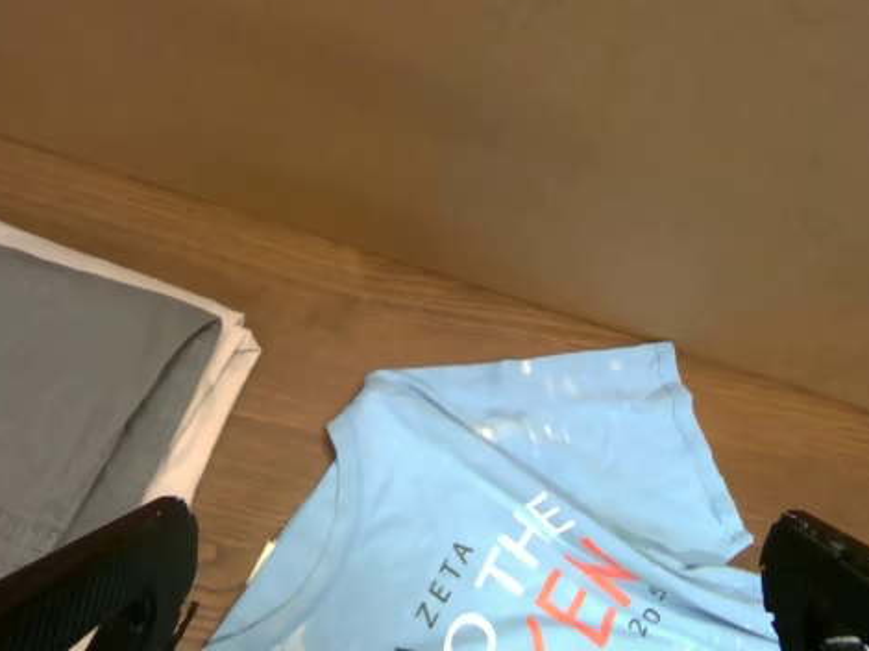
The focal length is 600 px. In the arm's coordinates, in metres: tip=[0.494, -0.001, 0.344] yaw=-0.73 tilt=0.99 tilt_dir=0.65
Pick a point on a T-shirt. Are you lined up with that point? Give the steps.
T-shirt: at (537, 485)
Where the gripper would land if it went straight down: (331, 617)
Gap right in the image ≈ 0.141 m
Gap up in the image ≈ 0.094 m
Image right, in the arm's axes = (cos(yaw), sin(yaw)) = (cos(-0.73), sin(-0.73)) = (0.745, -0.667)
Image up, in the arm's axes = (-sin(yaw), cos(yaw)) = (0.667, 0.745)
Move = gap right × image right + gap up × image up = 0.141 × (0.745, -0.667) + 0.094 × (0.667, 0.745) = (0.168, -0.024) m
Goal = tip + move = (0.494, -0.001) + (0.168, -0.024) = (0.662, -0.025) m
Distance to move = √(0.168² + (-0.024)²) = 0.170 m
Lined up (within 0.02 m)? 0.170 ≥ 0.02, so no
